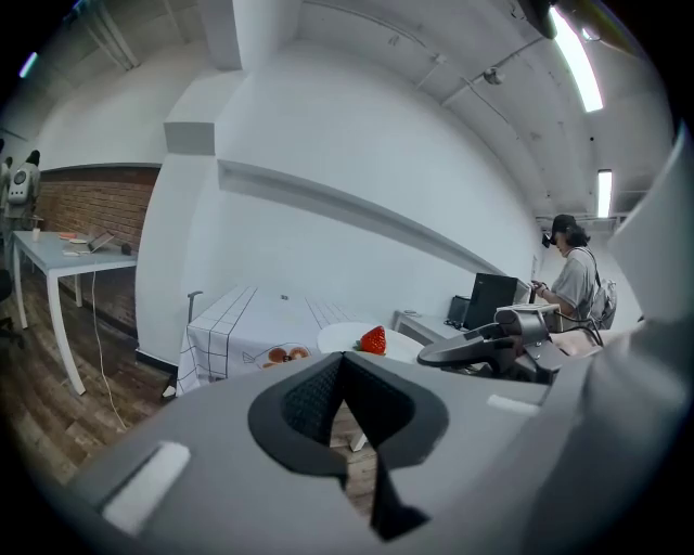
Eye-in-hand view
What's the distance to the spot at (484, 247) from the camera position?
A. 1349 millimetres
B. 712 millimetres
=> A.
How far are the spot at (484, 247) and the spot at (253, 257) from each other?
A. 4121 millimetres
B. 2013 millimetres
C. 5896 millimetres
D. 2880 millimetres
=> B.
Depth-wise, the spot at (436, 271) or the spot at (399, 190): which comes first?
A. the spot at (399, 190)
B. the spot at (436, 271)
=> A.
